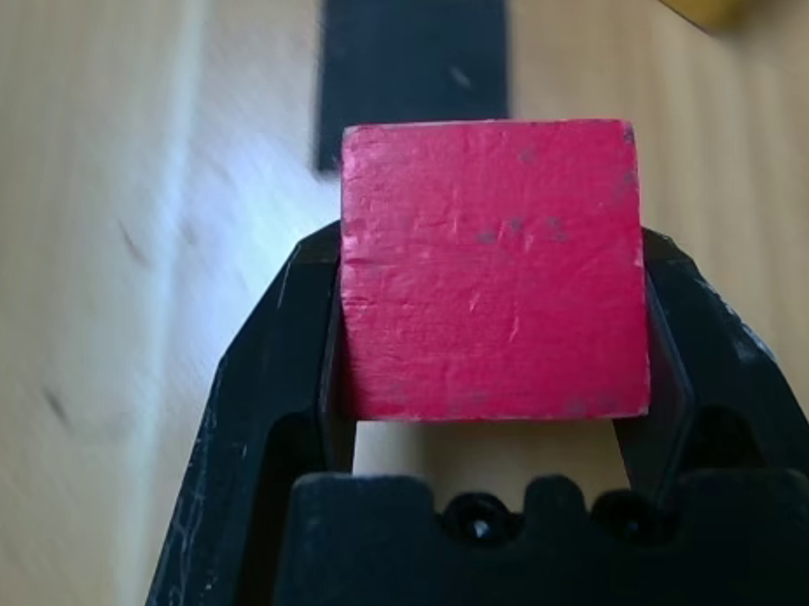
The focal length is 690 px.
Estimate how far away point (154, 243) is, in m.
0.166
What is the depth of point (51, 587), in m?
0.144
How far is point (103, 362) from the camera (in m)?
0.158
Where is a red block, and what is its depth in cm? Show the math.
Pixel: (493, 299)
Edges: (341, 273), (641, 268)
Size in the image = sqrt((641 - 341)^2 + (273 - 268)^2) = 300 px
Real size: about 4.2 cm
Distance from the camera = focal length * real size / size in the image = 690 * 4.2 / 300 = 9.7 cm
